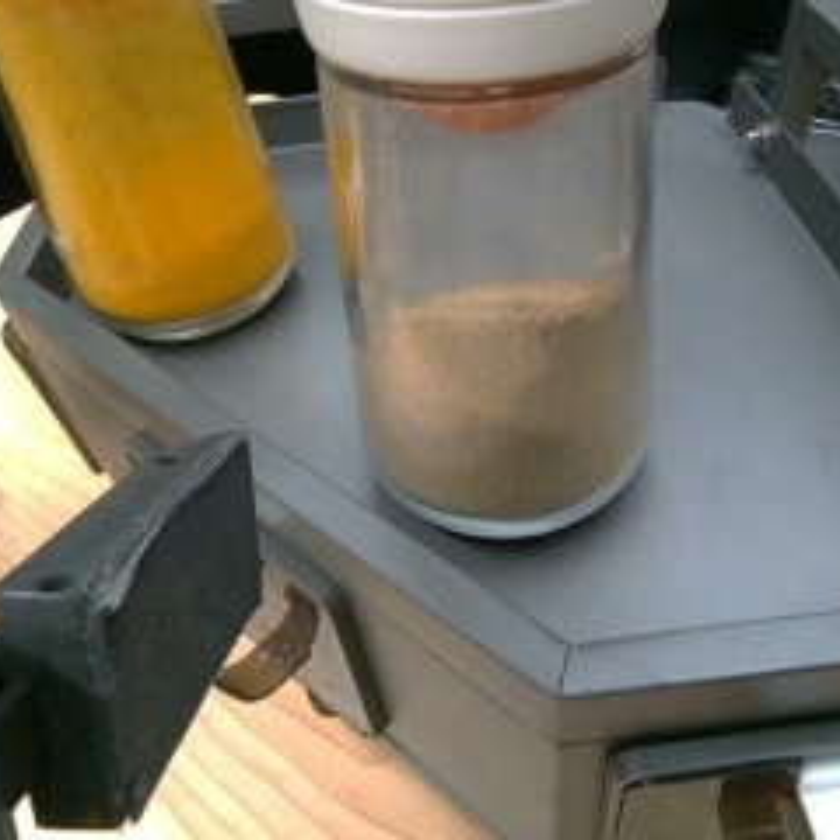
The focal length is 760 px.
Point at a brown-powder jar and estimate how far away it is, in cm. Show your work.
Pixel: (495, 278)
Edge pixels: (344, 269), (645, 269)
Apparent size = 645 - 344 = 301 px
Real size ≈ 5.2 cm
Distance from the camera = focal length * real size / apparent size = 760 * 5.2 / 301 = 13.1 cm
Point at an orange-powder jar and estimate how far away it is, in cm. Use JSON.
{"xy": [145, 159], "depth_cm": 18.0}
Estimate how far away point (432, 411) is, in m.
0.138
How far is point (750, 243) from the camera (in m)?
0.229
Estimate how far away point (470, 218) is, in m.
0.113
